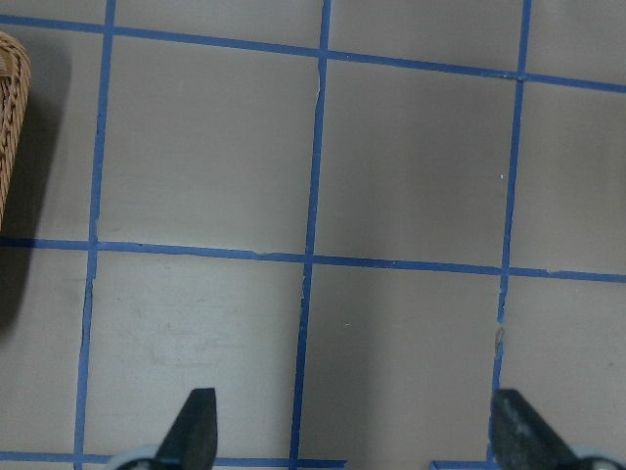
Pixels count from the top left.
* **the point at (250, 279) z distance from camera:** 52 cm
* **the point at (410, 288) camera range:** 54 cm
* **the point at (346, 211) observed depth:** 53 cm
